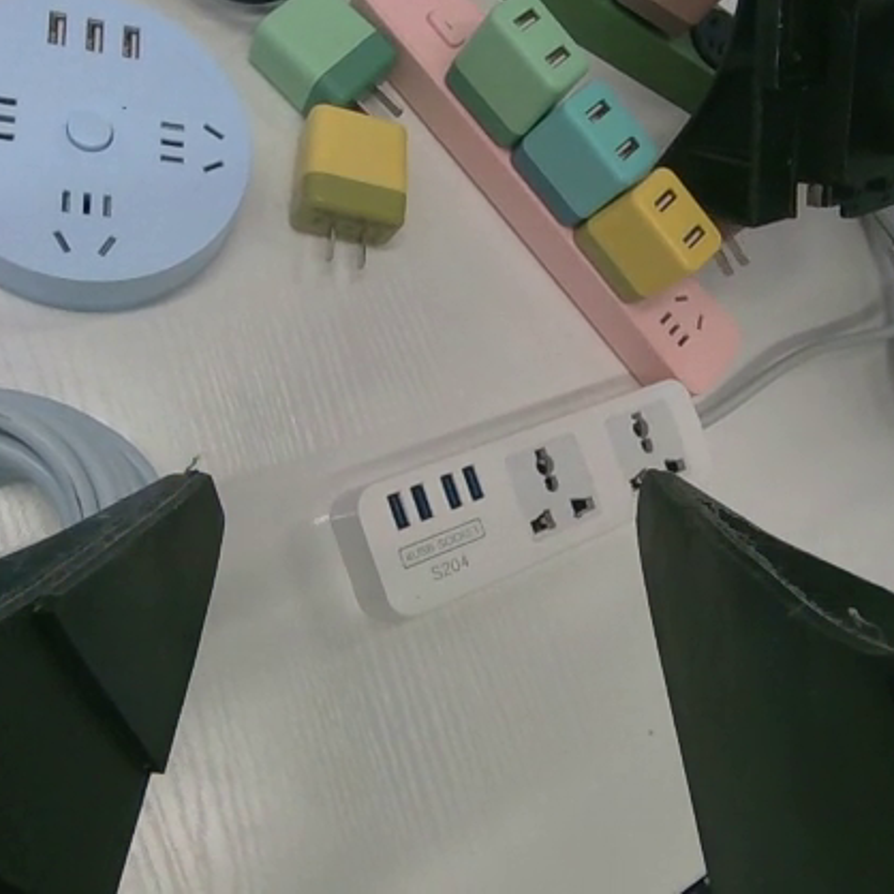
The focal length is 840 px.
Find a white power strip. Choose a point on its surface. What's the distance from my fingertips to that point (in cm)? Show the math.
Where the fingertips would meet: pixel (426, 479), depth: about 15.0 cm
White power strip: pixel (454, 525), depth: about 30.2 cm
Ahead = object depth - fingertip depth = 30.2 - 15.0 = 15.2 cm
Right of the fingertips: about 0.6 cm
Down from the fingertips: about 3.3 cm
Distance = sqrt(ahead^2 + right^2 + down^2) = sqrt(15.2^2 + 0.6^2 + 3.3^2) = 15.6 cm
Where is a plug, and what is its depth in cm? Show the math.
Pixel: (587, 155)
Opposite edges: (536, 191), (632, 117)
Apparent span = sqrt((632 - 536)^2 + (191 - 117)^2) = 121 px
Real span: about 4.8 cm
Distance from the camera = focal length * real span / apparent span = 840 * 4.8 / 121 = 33.3 cm
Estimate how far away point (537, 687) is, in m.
0.333
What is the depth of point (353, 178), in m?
0.317
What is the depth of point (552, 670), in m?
0.337
